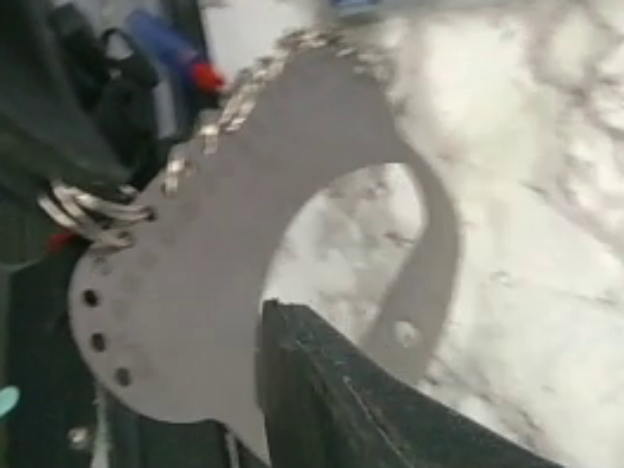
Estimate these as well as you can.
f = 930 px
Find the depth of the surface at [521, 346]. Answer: About 41.4 cm from the camera.
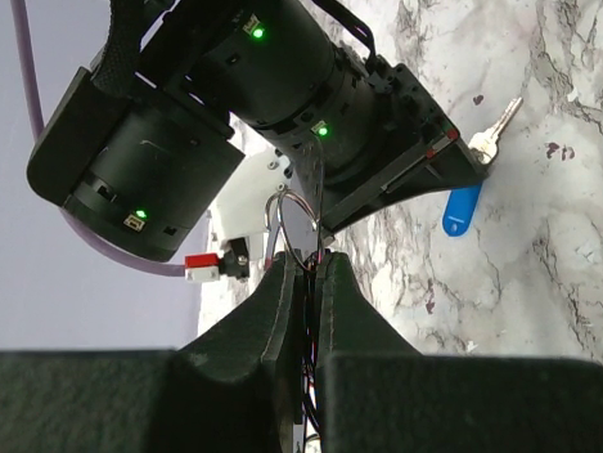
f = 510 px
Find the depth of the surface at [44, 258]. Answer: About 71.8 cm from the camera.
